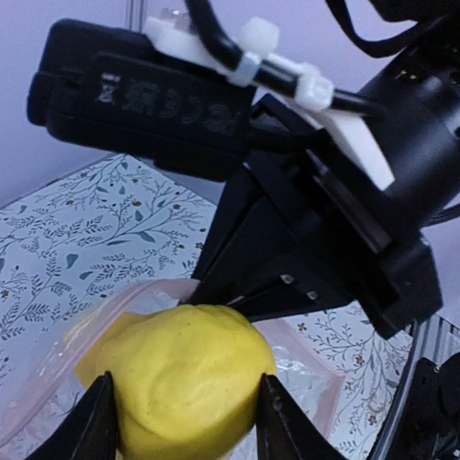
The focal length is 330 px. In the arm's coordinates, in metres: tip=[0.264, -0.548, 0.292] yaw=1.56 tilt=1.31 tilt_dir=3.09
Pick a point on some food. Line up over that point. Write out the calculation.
Food: pixel (186, 364)
Going straight down, the gripper lands at: (186, 391)
Error right in the image ≈ -0.002 m
Error up in the image ≈ 0.001 m
Image right, in the arm's axes = (cos(yaw), sin(yaw)) = (cos(1.56), sin(1.56)) = (0.011, 1.000)
Image up, in the arm's axes = (-sin(yaw), cos(yaw)) = (-1.000, 0.011)
Move = error right × image right + error up × image up = -0.002 × (0.011, 1.000) + 0.001 × (-1.000, 0.011) = (-0.001, -0.002) m
New position = tip + move = (0.264, -0.548) + (-0.001, -0.002) = (0.263, -0.550) m
Distance to move = √((-0.001)² + (-0.002)²) = 0.002 m
Lined up before moving (within 0.02 m)? 0.002 < 0.02, so yes
